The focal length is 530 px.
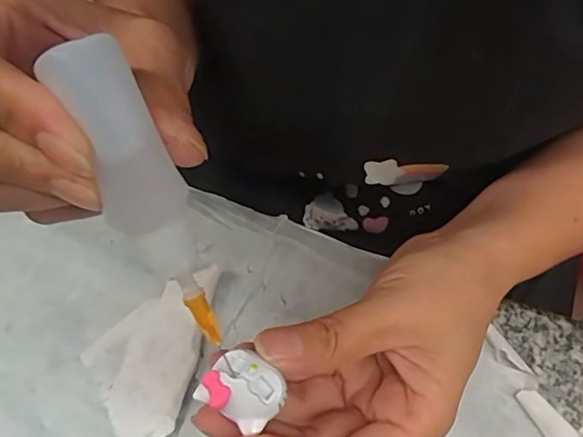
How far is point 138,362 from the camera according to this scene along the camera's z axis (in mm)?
264

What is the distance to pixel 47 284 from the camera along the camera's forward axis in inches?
11.12

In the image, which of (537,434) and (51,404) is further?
(51,404)

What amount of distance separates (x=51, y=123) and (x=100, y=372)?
0.17 m

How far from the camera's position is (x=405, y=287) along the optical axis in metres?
0.18

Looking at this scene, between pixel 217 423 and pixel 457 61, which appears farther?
pixel 457 61

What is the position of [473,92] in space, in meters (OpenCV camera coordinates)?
(0.080, -0.055, 0.223)

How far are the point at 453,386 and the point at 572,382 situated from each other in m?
0.10

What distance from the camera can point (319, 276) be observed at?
273 millimetres

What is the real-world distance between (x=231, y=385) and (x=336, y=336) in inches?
1.47

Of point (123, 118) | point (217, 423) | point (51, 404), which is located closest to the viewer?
point (123, 118)

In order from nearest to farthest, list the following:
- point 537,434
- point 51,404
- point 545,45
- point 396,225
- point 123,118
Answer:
point 123,118, point 545,45, point 537,434, point 51,404, point 396,225

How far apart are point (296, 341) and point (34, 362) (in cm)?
15.9

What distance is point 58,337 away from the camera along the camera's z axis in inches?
10.78

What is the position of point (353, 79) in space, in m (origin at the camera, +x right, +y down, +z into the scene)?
(0.030, -0.065, 0.243)

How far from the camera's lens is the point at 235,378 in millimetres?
167

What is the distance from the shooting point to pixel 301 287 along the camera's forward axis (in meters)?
0.27

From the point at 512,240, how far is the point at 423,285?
5.5cm

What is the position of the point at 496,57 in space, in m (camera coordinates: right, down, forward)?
(0.085, -0.067, 0.209)

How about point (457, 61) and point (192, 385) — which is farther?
point (192, 385)

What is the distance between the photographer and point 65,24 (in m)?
0.16

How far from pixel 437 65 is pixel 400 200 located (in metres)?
0.12

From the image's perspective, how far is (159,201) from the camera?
142 millimetres
